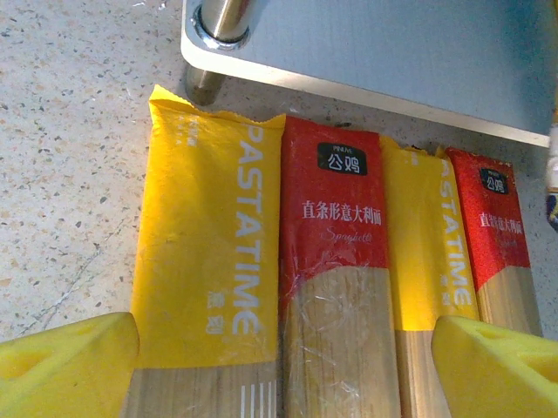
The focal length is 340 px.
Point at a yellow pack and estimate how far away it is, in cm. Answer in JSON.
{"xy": [204, 296], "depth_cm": 18.1}
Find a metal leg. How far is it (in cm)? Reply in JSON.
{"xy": [223, 19], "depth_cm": 16.9}
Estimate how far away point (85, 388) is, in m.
0.071
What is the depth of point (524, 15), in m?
0.317
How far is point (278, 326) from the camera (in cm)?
20.8
